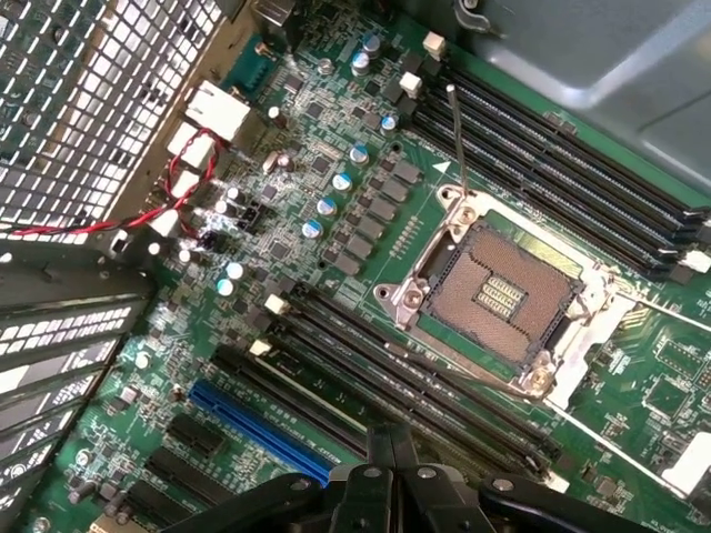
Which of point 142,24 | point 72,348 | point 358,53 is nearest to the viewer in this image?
point 142,24

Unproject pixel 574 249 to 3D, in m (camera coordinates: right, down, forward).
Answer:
(0.104, -0.011, 0.206)

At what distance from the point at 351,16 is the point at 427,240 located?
115 millimetres

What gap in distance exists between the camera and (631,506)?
0.675 ft

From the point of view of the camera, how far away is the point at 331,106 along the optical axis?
21.2cm

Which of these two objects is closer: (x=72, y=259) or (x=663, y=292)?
(x=72, y=259)

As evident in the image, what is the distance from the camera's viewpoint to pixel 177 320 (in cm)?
21.8

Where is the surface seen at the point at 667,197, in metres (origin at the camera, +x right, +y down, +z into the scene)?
(0.143, -0.034, 0.198)

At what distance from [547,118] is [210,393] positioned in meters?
0.20

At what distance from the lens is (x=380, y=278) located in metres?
0.21

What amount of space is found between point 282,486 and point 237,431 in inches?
5.12

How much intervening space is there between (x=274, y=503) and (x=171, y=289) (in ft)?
0.50

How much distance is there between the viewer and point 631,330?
8.07 inches

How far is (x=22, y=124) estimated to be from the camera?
0.12 meters

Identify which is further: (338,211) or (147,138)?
(338,211)

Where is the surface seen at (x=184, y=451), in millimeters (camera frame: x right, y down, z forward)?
(-85, 90, 217)

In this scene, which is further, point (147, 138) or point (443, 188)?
point (443, 188)

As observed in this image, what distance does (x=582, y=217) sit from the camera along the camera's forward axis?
0.20m

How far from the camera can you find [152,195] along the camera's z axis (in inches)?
7.90

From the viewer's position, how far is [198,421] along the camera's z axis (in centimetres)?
21.8

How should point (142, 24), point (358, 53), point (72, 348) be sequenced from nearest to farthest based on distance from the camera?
point (142, 24) < point (72, 348) < point (358, 53)

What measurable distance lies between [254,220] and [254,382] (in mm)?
76

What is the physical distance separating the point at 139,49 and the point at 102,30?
0.02 metres
